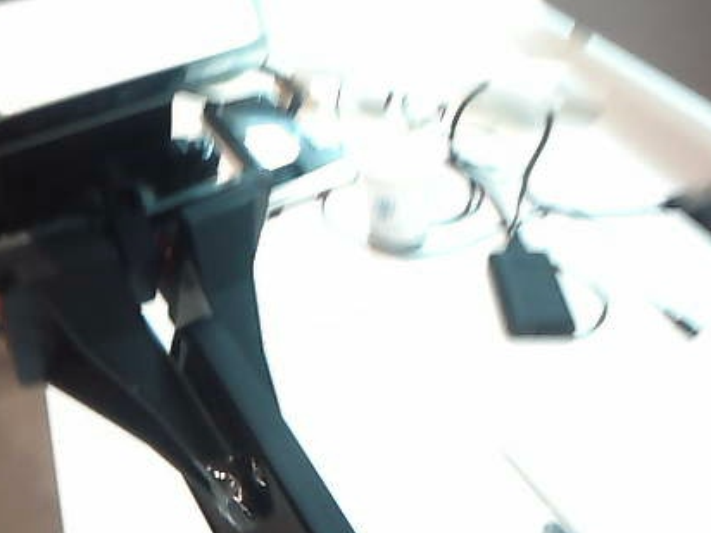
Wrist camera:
**Is the spot at pixel x=216, y=376 or is the spot at pixel x=651, y=118 the farther one from the camera?
A: the spot at pixel x=216, y=376 B: the spot at pixel x=651, y=118**
B

**Estimate the distance from the camera to the spot at pixel x=311, y=468.
A: 18.1 cm B: 8.5 cm C: 38.4 cm D: 81.3 cm**
A

**How far back from the lens is the spot at pixel x=389, y=176?
A: 62.8 cm B: 120.2 cm**
A

**i need the depth for the spot at pixel x=352, y=378
A: 40.3 cm B: 58.7 cm**
B

**i need the depth for the spot at pixel x=56, y=404
A: 57.1 cm B: 121.0 cm**
A

**Any idea how far the spot at pixel x=651, y=118 is from the spot at pixel x=389, y=176?
A: 38.8 cm B: 83.5 cm**
A

**Quick one: depth of the spot at pixel x=332, y=164?
A: 77.7 cm B: 38.1 cm C: 9.2 cm D: 18.7 cm**
A

